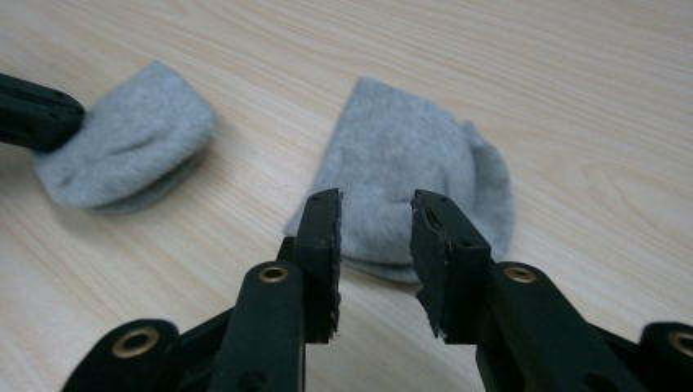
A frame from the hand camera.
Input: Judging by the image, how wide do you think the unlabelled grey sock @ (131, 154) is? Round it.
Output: About 8 centimetres.
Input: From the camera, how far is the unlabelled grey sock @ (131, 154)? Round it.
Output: 16 centimetres, roughly.
